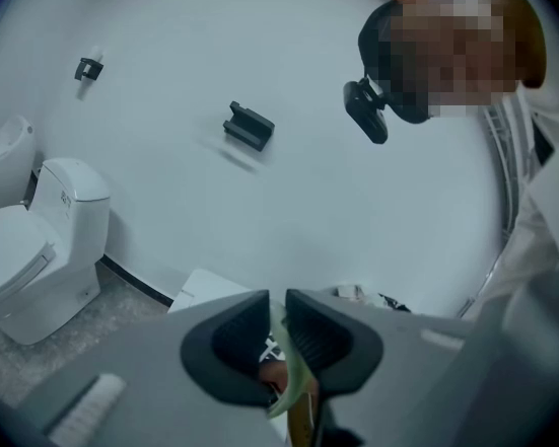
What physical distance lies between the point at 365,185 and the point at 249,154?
537 millimetres

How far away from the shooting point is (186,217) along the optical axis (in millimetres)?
629

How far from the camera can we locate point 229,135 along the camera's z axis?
0.54 metres

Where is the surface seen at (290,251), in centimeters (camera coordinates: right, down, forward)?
(5.3, 13.5, 71.7)

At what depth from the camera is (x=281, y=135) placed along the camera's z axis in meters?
0.56

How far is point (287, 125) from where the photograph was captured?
1.784 feet

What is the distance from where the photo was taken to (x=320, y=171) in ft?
2.00

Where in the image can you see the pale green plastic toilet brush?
(290, 381)

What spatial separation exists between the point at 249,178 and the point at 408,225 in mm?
894

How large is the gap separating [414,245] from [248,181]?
104.0 cm

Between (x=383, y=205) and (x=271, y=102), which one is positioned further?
(x=383, y=205)

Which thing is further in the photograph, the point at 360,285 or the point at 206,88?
the point at 360,285

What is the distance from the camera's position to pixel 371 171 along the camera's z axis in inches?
24.51

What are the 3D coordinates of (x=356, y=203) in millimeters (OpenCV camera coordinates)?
(359, -92, 665)

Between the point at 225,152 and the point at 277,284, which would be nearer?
the point at 225,152

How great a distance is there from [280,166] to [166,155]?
50.3 cm

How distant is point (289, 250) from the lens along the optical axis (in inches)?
28.17

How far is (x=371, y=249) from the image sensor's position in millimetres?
752
